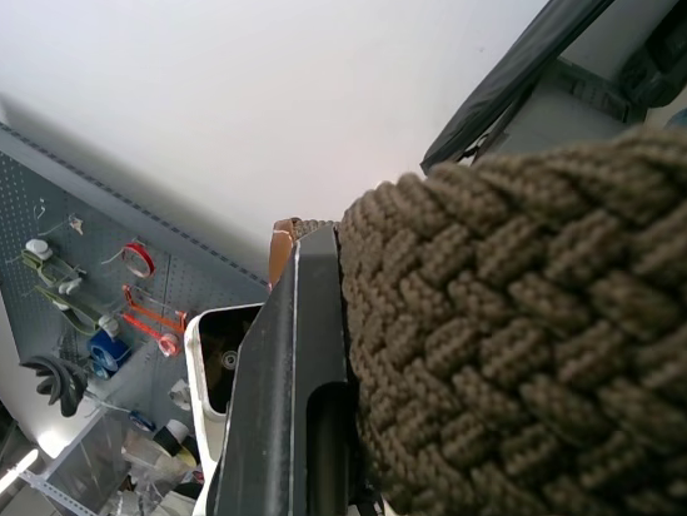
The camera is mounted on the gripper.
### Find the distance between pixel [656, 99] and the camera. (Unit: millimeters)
Approximately 588 mm

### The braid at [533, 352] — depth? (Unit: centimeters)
Approximately 6.2 cm

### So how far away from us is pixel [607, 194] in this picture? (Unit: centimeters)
Approximately 5.9 cm

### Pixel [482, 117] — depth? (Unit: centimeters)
Approximately 53.9 cm

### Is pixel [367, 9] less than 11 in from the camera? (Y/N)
N

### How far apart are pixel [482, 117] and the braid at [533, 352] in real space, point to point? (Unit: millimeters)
Approximately 522 mm

